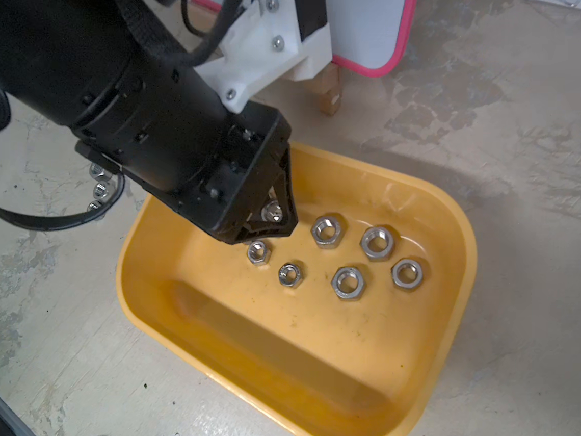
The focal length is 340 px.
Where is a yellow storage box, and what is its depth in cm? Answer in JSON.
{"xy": [417, 405], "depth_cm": 18.9}
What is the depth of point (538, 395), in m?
0.225
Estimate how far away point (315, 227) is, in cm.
29.2
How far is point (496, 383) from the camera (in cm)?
23.4
